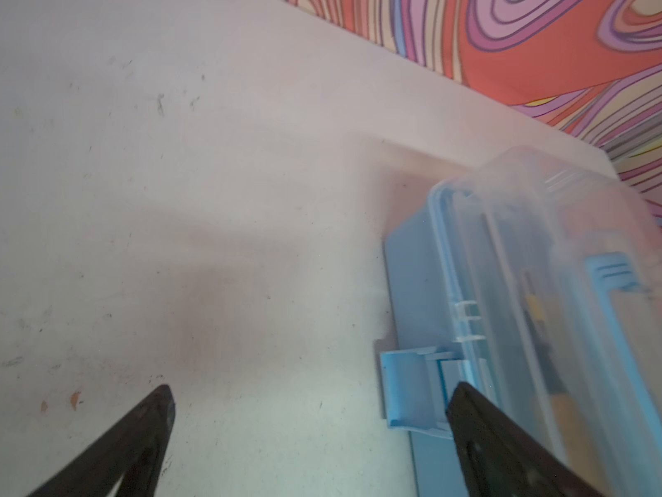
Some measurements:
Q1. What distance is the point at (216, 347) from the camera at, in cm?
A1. Maybe 17.5 centimetres.

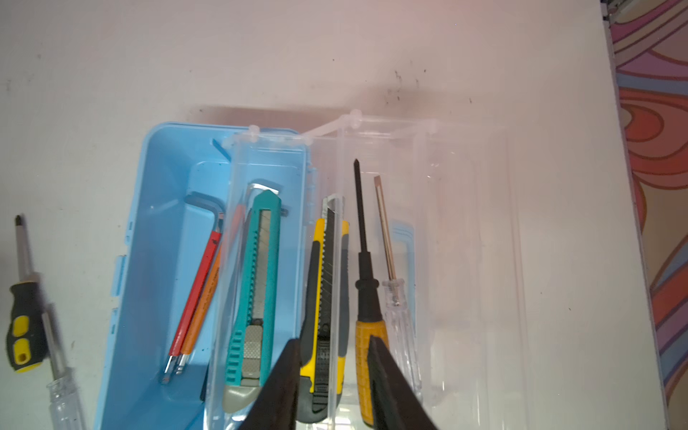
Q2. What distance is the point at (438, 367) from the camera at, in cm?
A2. Maybe 26.8 centimetres.

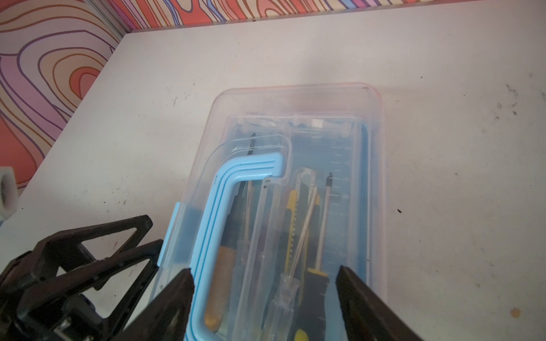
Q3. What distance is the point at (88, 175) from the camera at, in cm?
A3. Maybe 38.2 centimetres.

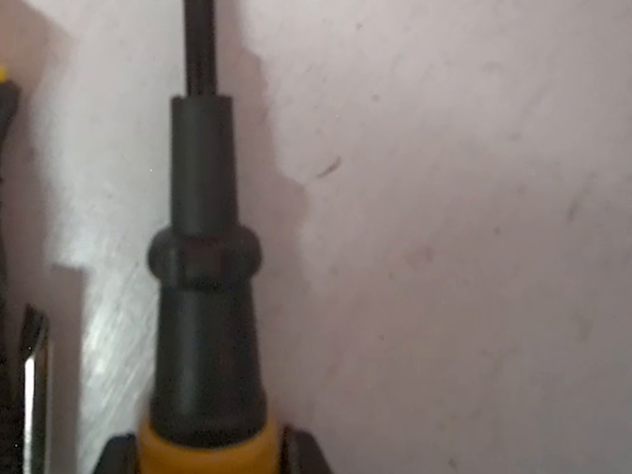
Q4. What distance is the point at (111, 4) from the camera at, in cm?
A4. Maybe 8.5 centimetres.

